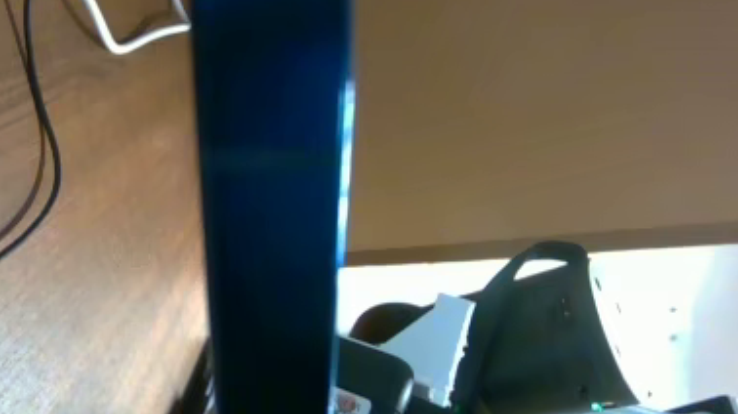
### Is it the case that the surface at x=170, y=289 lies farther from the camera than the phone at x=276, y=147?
Yes.

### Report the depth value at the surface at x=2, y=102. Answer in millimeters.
377 millimeters.

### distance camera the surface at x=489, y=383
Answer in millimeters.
257 millimeters.

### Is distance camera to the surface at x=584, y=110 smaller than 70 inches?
Yes.

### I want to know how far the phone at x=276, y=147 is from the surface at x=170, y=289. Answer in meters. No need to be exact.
0.60 meters.

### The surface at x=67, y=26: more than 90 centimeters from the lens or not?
No.

